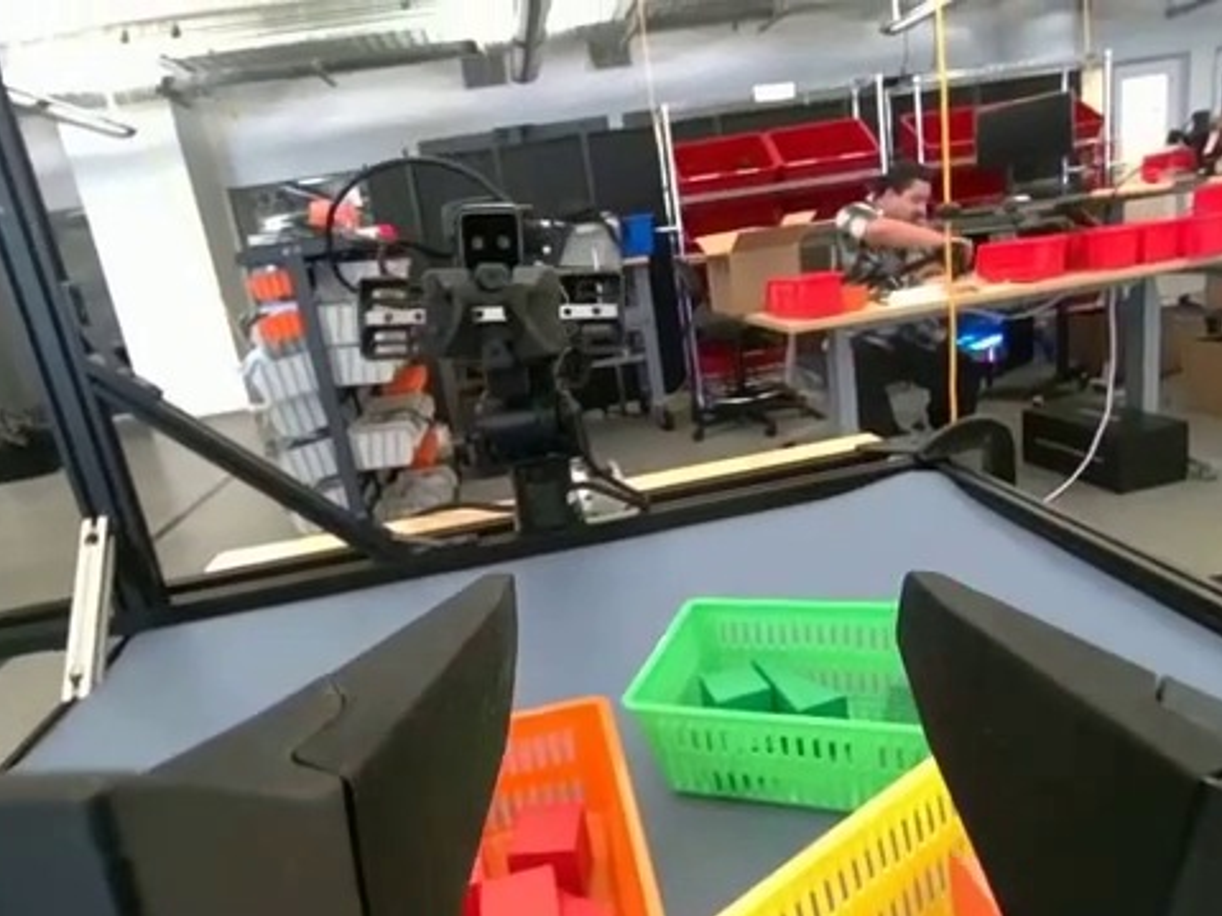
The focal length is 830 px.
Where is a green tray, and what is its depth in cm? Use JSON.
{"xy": [820, 764], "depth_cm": 35.3}
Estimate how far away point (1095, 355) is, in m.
3.456
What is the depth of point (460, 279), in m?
0.534
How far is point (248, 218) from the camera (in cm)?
419.8
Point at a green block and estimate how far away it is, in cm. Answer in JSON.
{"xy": [736, 690], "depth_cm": 41.9}
